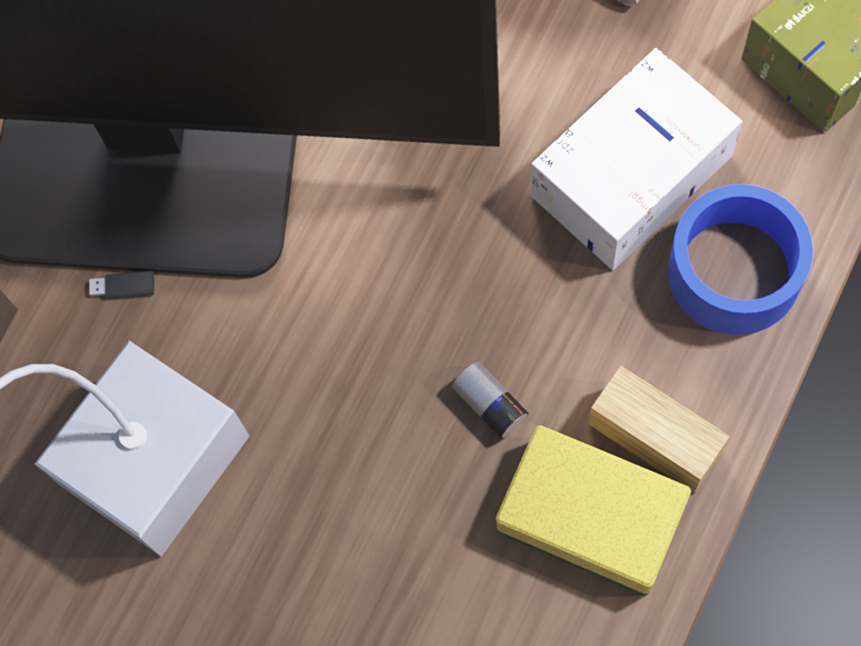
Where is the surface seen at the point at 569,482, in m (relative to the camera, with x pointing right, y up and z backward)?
(0.092, -0.105, -1.086)

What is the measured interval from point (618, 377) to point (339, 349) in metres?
0.20

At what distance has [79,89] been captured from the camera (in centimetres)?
109.6

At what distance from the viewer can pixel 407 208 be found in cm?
119.5

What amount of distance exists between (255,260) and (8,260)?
18.1 cm

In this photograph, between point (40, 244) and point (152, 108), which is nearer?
point (152, 108)

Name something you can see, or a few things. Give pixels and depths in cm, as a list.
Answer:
- plug (123, 285): 118.0 cm
- sponge (592, 509): 108.0 cm

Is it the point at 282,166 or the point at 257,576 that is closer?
the point at 257,576

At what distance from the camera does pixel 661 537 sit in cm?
107.2

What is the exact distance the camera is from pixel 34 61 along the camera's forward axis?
106.2 cm

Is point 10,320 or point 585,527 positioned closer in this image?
point 585,527

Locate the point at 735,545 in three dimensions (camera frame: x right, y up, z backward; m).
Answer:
(0.372, -0.271, -2.013)

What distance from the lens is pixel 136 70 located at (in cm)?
106.2

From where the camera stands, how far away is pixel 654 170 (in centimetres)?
113.0

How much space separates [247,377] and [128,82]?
0.22 m

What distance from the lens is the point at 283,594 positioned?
1111 millimetres

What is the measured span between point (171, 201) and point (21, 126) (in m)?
0.13

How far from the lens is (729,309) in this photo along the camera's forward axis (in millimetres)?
1108
